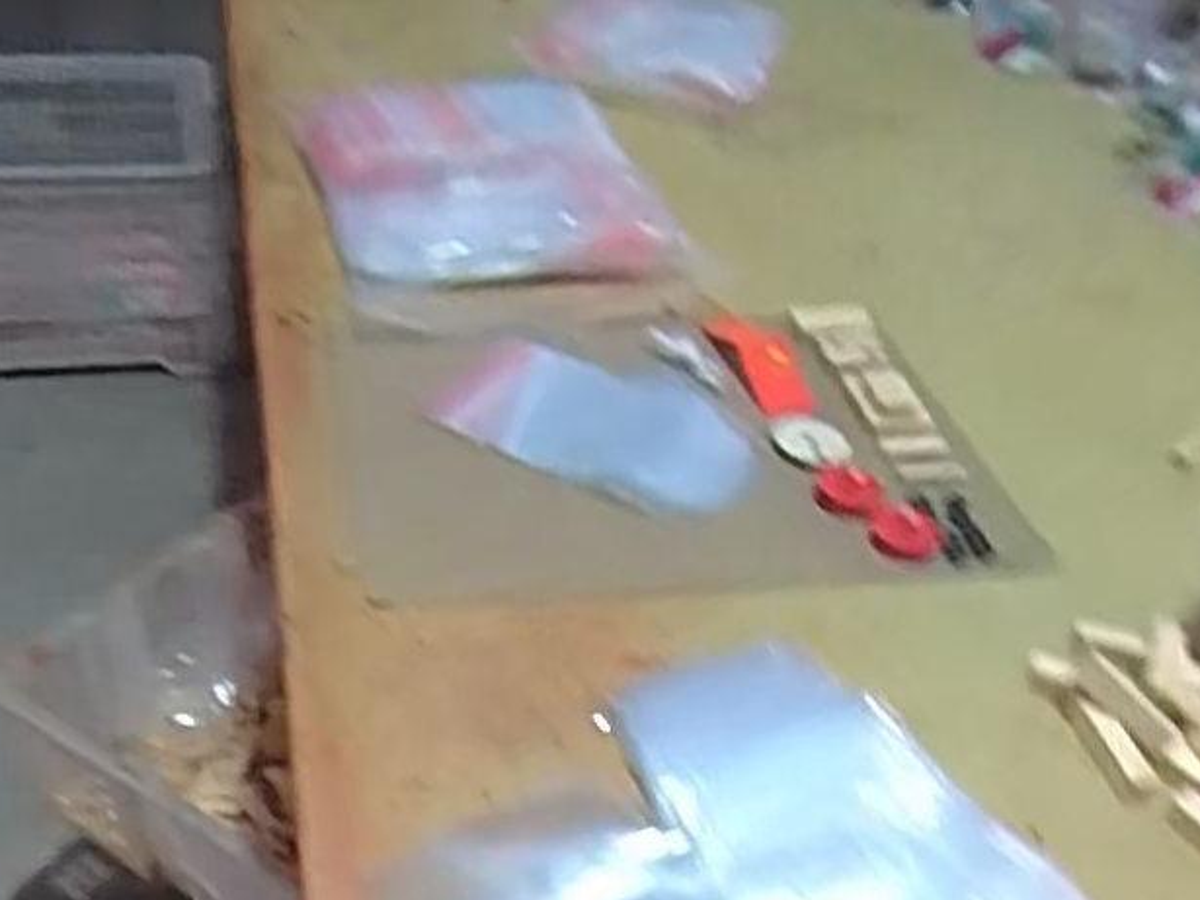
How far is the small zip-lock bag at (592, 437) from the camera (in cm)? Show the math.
Endpoints: (461, 376), (754, 477)
Physical span ≈ 13.9 cm
Span in the image = √((754 − 461)² + (477 − 376)²) = 310 px
Focal length ≈ 1260 px
Distance = focal length × physical span / span in the image = 1260 × 13.9 / 310 = 56.5 cm
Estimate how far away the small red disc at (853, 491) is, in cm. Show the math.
Endpoints: (812, 493), (884, 493)
Physical span ≈ 3.1 cm
Span in the image = 884 − 812 = 72 px
Distance = focal length × physical span / span in the image = 1260 × 3.1 / 72 = 54.2 cm
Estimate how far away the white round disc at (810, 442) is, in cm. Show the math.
Endpoints: (771, 442), (850, 442)
Physical span ≈ 3.6 cm
Span in the image = 850 − 771 = 79 px
Distance = focal length × physical span / span in the image = 1260 × 3.6 / 79 = 57.4 cm
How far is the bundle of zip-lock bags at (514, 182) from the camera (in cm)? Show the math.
Endpoints: (322, 198), (654, 187)
Physical span ≈ 19.4 cm
Span in the image = √((654 − 322)² + (198 − 187)²) = 332 px
Distance = focal length × physical span / span in the image = 1260 × 19.4 / 332 = 73.6 cm
